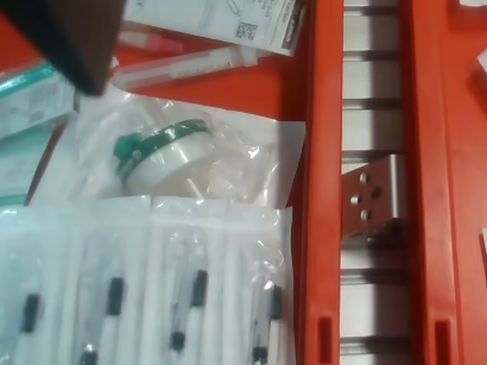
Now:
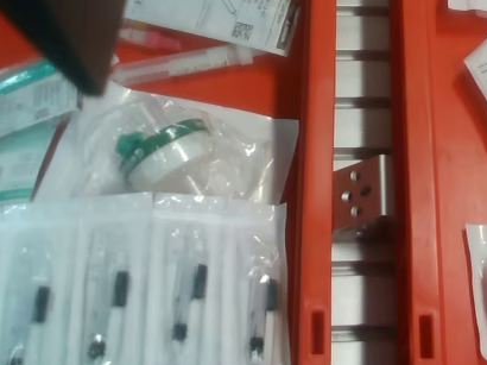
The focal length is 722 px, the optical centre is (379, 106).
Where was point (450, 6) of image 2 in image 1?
[462, 2]
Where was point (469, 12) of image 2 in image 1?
[482, 8]
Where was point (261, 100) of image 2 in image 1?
[266, 102]
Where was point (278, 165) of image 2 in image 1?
[284, 169]
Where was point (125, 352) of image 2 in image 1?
[118, 363]
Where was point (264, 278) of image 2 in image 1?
[268, 285]
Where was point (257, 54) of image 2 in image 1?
[261, 54]
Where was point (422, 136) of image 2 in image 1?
[434, 131]
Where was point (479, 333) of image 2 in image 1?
out of view
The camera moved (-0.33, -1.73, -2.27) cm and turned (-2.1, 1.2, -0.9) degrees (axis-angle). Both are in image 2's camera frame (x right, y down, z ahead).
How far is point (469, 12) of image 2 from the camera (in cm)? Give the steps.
In image 1: (482, 8)
Lens distortion: small
Without the rotation = (482, 8) rotated by (2.1, -1.2, 0.9) degrees = (469, -17)
Parallax in y = -17 - 12 = -29 px
Pixels from centre = -17 - 106 = -123 px
Depth = (focal length * move down - pixels from centre * move ahead) / parallax = (722 * (-1.73) - (-123) * (-2.27)) / (-29) = (-1249.06 - 279.21) / (-29) = -1528.27 / (-29) = 52.7 cm
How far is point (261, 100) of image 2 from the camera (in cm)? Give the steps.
In image 1: (266, 102)
Lens distortion: small
Without the rotation = (266, 102) rotated by (2.1, -1.2, 0.9) degrees = (251, 74)
Parallax in y = 74 - 100 = -26 px
Pixels from centre = 74 - 106 = -32 px
Depth = (focal length * move down - pixels from centre * move ahead) / parallax = (722 * (-1.73) - (-32) * (-2.27)) / (-26) = (-1249.06 - 72.64) / (-26) = -1321.7 / (-26) = 50.8 cm
